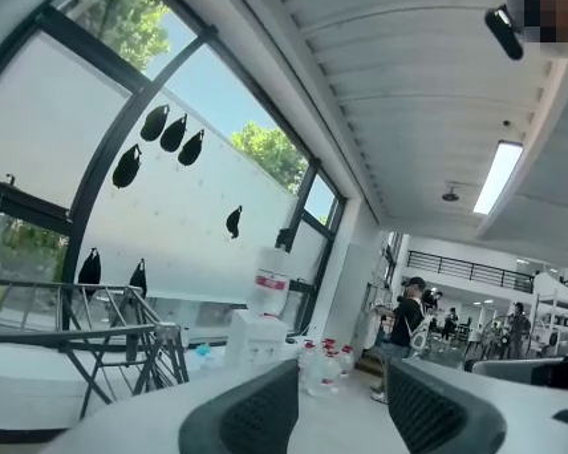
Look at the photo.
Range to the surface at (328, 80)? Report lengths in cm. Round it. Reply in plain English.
Along the camera's viewing axis, the surface at (328, 80) is 167cm out.
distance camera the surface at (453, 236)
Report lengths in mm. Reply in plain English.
Relative to the camera, the surface at (453, 236) sits at a depth of 2733mm.
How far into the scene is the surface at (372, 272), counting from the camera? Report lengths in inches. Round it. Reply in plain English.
Looking through the camera, the surface at (372, 272) is about 95in away.
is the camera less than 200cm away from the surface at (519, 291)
No
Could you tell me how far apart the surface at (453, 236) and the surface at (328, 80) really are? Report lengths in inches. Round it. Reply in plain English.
Going straight from the surface at (453, 236) to the surface at (328, 80) covers 125in.
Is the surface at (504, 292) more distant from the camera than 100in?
Yes
